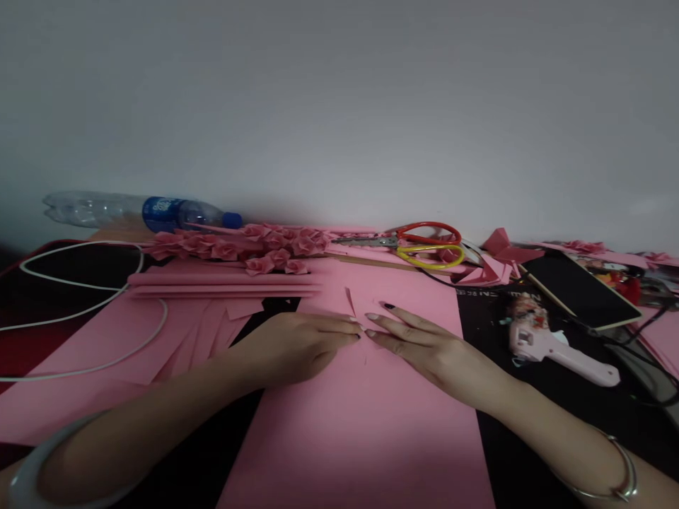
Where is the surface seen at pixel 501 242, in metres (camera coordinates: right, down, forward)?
(0.271, -0.027, 0.352)

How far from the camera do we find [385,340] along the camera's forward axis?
0.24 meters

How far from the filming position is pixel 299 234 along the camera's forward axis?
1.034ft

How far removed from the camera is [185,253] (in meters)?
0.31

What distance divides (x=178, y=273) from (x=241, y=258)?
0.08 meters

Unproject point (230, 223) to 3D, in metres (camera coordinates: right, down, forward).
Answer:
(-0.158, -0.060, 0.343)

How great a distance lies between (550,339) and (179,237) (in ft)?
1.62

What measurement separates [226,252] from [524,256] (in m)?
0.44

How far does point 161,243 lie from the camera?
0.998 feet

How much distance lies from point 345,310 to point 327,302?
0.086 feet

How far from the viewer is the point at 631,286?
305 millimetres

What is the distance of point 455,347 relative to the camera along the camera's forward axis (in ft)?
0.68

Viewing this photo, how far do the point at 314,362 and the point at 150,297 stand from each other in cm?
22.1

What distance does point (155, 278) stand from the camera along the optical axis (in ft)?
0.96

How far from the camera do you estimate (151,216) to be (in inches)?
12.62

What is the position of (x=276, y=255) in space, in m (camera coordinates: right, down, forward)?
(-0.084, 0.001, 0.311)

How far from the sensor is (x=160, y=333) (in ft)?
0.84

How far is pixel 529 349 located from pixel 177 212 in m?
0.50
